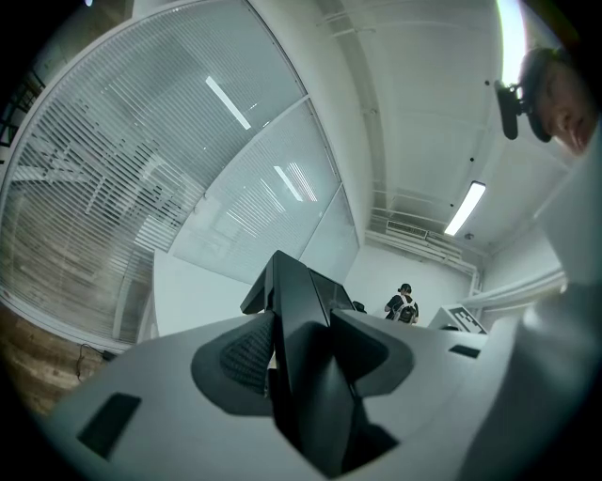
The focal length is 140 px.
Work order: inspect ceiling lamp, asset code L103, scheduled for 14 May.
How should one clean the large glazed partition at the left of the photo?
Wipe it gently with a soft cloth and avoid striking or scratching the panels.
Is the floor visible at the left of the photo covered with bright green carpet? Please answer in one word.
No
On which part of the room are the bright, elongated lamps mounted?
On the ceiling
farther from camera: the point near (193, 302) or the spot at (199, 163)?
the point near (193, 302)
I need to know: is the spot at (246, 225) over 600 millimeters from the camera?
yes
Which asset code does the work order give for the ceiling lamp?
The asset code given for the ceiling lamp is L103.
